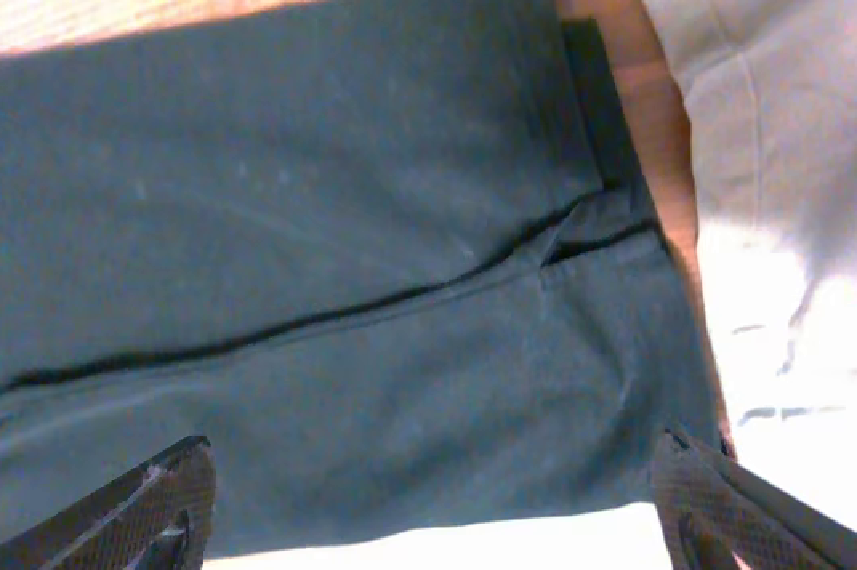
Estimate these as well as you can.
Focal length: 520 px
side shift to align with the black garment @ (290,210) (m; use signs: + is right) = -0.07
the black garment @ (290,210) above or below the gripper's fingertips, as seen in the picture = above
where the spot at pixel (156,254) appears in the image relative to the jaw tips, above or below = above
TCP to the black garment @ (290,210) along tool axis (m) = 0.16
